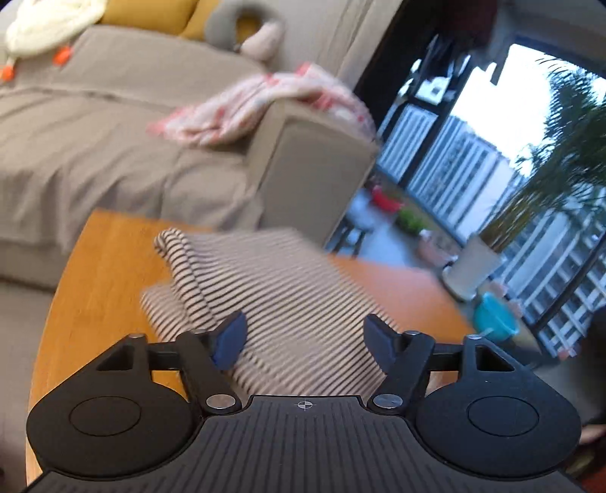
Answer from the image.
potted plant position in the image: column 474, row 266
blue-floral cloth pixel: Can't see any blue-floral cloth
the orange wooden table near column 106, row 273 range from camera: 0.20 metres
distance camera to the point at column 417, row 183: 2.88 metres
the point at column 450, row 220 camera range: 2.53 metres
